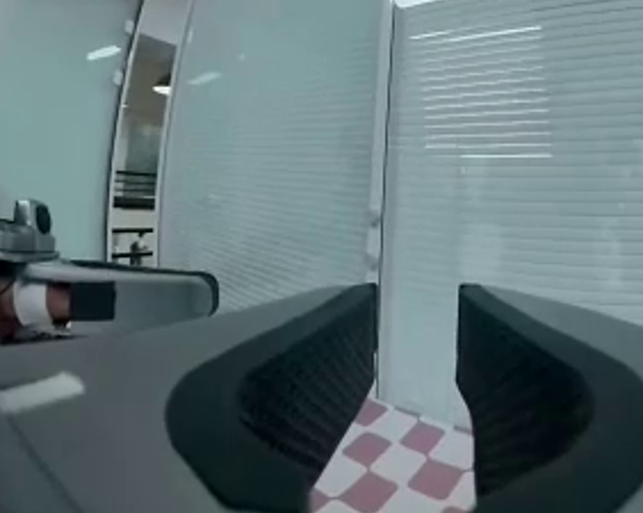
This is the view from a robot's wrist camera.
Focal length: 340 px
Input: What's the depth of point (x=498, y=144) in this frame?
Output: 23.9 in.
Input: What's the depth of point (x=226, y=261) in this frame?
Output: 51.3 in.
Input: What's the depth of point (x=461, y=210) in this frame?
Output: 27.0 in.
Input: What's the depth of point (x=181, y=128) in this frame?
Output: 59.2 in.
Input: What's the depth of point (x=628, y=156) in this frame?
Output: 17.5 in.
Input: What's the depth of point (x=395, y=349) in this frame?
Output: 33.5 in.
